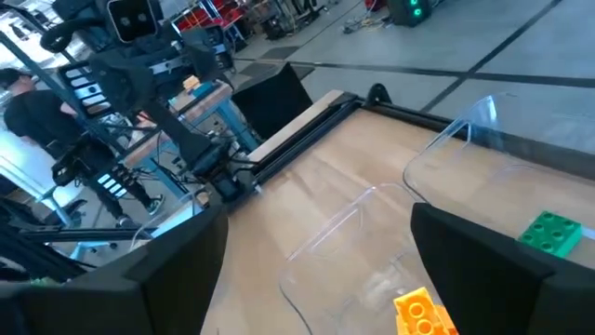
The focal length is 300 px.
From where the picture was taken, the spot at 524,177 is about 0.37 m away.
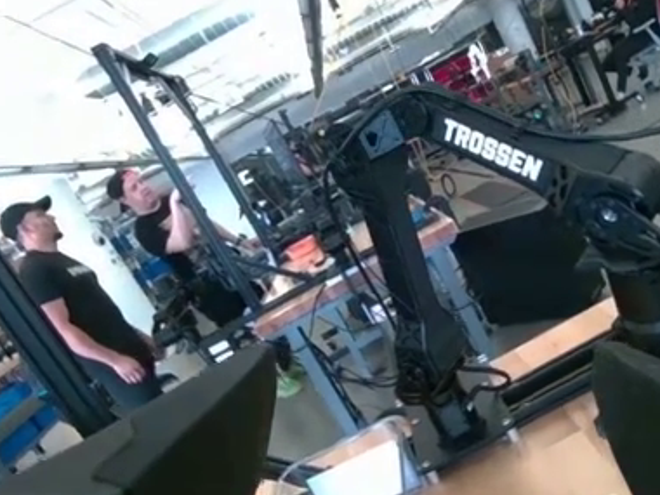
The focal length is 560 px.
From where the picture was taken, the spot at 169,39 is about 4.90 m away.
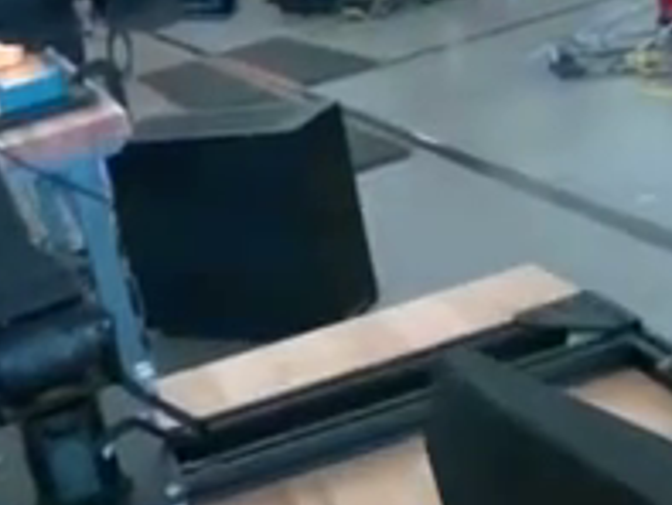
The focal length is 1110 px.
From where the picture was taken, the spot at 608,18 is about 5.09 m away.
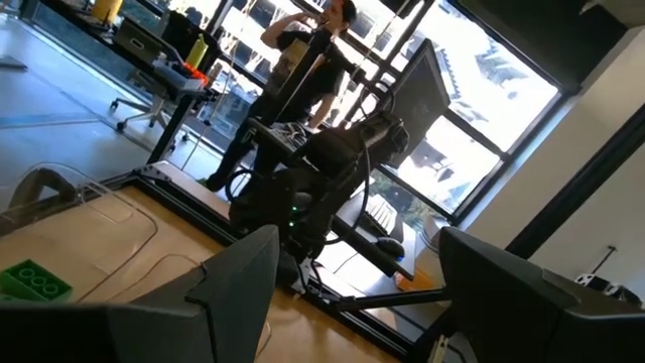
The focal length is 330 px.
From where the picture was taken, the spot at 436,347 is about 0.70 m away.
